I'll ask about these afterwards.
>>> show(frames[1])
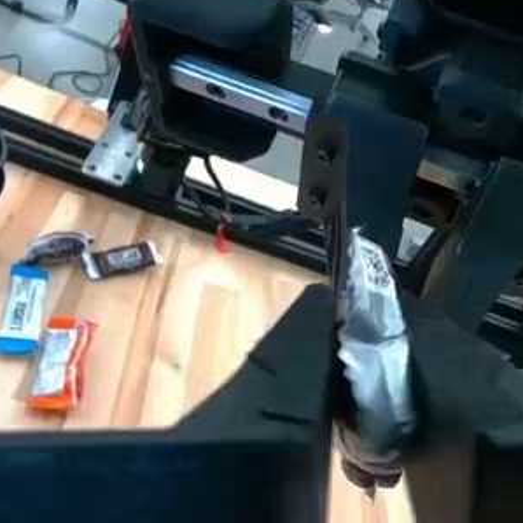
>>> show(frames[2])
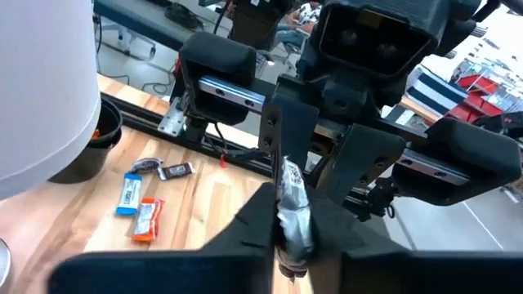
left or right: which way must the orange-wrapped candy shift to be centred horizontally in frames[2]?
right
